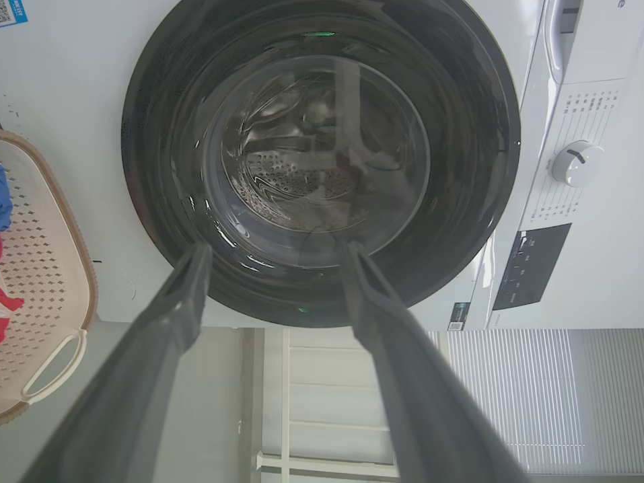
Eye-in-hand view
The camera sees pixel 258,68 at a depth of 0.390 m.
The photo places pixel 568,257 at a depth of 0.563 m.
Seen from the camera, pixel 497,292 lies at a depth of 0.580 m.
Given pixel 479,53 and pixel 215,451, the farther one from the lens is pixel 215,451.
